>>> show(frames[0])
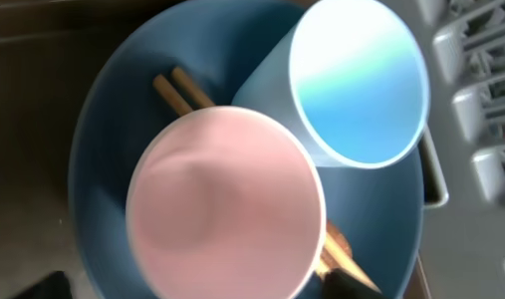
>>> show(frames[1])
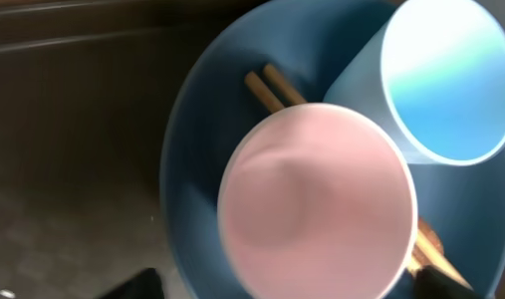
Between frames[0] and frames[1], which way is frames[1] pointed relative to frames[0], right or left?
left
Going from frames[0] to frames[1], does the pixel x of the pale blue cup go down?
no
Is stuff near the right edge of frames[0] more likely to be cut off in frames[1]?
yes
